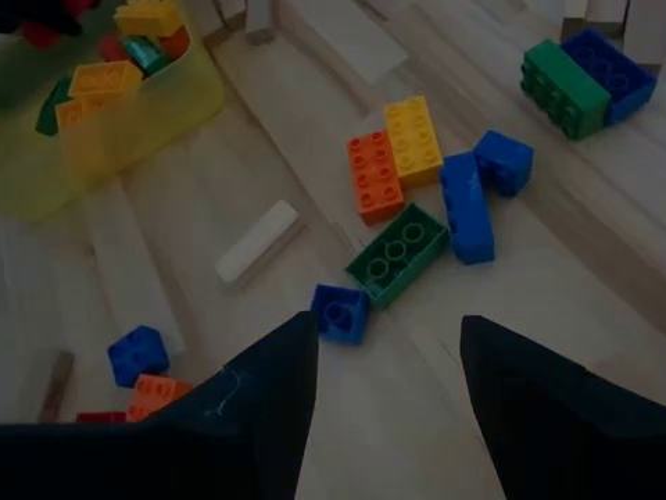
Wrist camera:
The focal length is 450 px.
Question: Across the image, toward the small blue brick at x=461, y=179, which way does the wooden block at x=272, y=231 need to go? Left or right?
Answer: Right

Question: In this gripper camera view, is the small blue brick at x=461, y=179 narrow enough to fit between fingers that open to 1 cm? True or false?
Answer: False

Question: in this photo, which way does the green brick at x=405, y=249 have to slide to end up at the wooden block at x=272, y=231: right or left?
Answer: Left

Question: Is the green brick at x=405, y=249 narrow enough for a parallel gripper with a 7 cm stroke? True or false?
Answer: True

